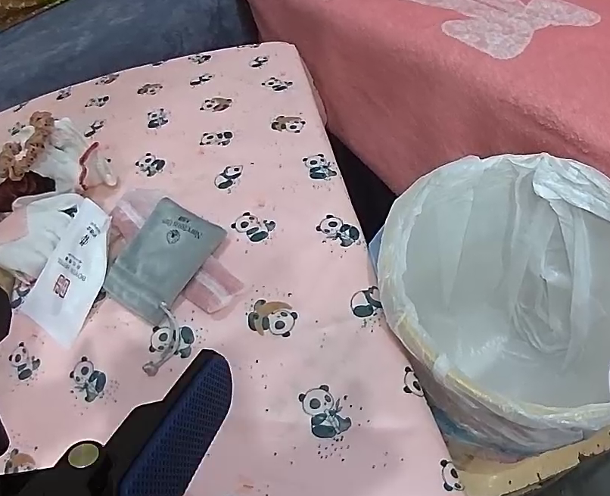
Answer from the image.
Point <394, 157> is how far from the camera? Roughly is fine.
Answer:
613 mm
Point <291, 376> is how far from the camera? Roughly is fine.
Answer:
294 mm
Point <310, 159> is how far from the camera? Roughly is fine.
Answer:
429 mm
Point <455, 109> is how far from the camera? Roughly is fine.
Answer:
490 mm
